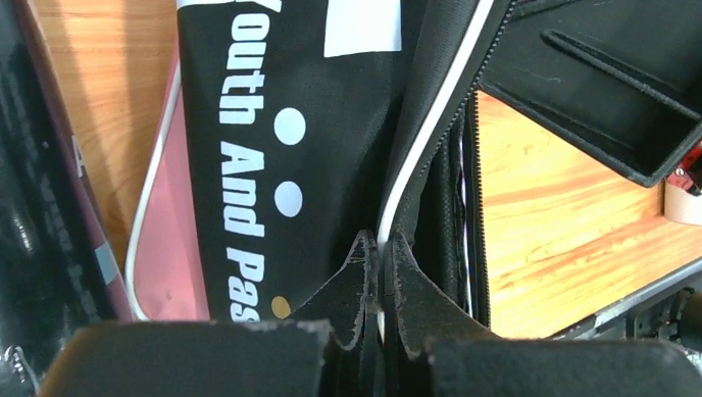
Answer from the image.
**Question:** Give the depth of point (283, 273) relative to the camera. No need to be exact.
**Answer:** I'd say 141 mm.

**Question:** Seen from the camera, which is farther off, point (138, 146) or point (312, 212)?
**Answer:** Probably point (138, 146).

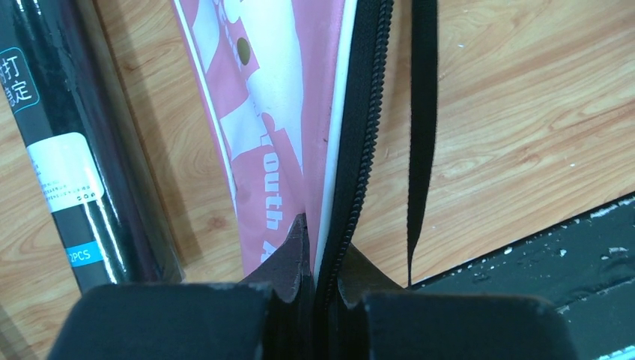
**Question:** Give the depth of point (410, 28) relative to the camera. No need to be exact.
**Answer:** I'd say 244 mm.

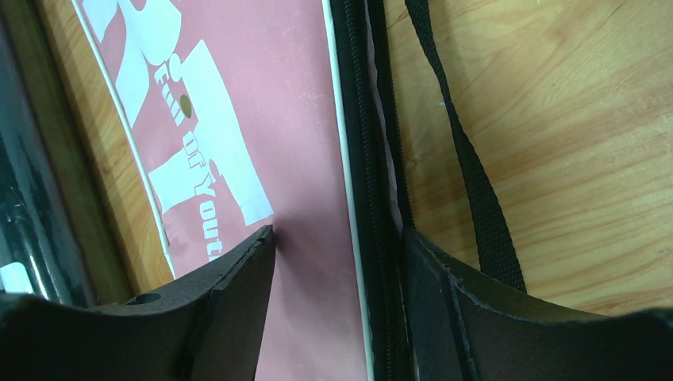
**Question:** Give the depth of point (379, 163) relative to the camera. No need to be exact.
**Answer:** I'd say 133 mm.

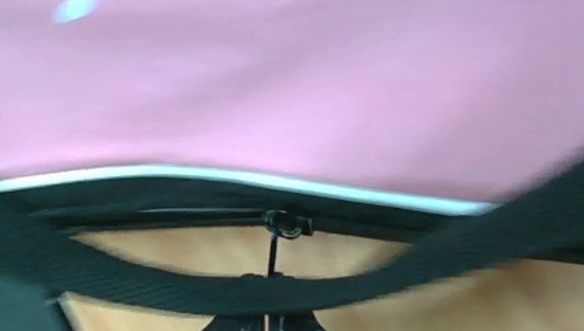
**Question:** Give the depth of point (369, 183) relative to the camera. No need to be exact.
**Answer:** I'd say 142 mm.

